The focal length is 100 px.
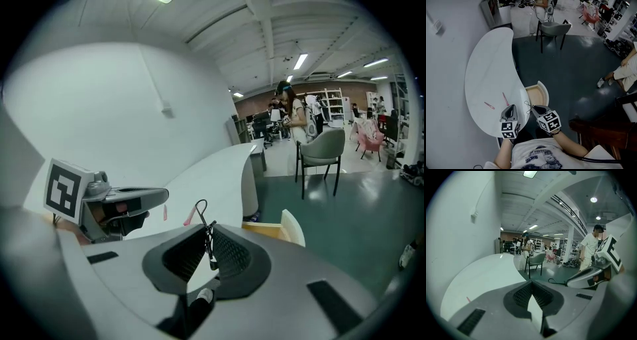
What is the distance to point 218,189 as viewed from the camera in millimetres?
439

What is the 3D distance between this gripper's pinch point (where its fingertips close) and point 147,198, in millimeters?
100

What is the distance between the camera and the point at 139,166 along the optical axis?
0.58 metres

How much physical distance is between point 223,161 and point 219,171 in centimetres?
15.9

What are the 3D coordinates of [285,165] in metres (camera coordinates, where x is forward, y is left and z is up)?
(1.851, -1.615, 0.185)

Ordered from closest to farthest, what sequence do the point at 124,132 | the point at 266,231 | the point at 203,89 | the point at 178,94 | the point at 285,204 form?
the point at 266,231
the point at 124,132
the point at 178,94
the point at 285,204
the point at 203,89

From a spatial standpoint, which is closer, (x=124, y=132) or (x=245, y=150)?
(x=124, y=132)

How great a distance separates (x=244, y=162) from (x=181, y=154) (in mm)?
549

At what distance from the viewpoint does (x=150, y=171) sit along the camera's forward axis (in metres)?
0.65

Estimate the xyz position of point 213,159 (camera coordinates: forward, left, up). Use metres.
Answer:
(0.879, -0.029, 0.135)

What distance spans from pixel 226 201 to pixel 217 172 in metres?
0.26

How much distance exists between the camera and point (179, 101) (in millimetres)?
849

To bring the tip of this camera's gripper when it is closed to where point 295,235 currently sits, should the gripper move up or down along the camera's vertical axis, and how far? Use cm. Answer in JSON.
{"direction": "down", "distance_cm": 12.7}

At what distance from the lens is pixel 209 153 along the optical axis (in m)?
1.18

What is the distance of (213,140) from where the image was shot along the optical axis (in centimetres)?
126.1

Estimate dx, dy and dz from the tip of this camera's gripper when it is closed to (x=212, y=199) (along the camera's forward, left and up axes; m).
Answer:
(0.285, -0.017, -0.047)

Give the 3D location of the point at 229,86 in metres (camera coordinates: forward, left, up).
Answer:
(3.342, -0.797, 3.662)

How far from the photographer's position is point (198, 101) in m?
1.06

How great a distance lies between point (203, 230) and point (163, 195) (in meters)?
0.11

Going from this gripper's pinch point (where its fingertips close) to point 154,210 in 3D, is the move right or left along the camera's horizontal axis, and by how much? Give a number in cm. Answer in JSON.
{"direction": "left", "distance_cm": 28.4}

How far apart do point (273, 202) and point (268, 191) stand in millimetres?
227

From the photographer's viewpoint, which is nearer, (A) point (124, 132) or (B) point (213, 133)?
(A) point (124, 132)

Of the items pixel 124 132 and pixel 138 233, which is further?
pixel 124 132

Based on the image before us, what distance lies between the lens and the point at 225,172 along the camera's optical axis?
558 millimetres

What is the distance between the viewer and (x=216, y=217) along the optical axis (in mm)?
304

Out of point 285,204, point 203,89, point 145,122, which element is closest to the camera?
point 145,122

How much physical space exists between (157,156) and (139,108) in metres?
0.38
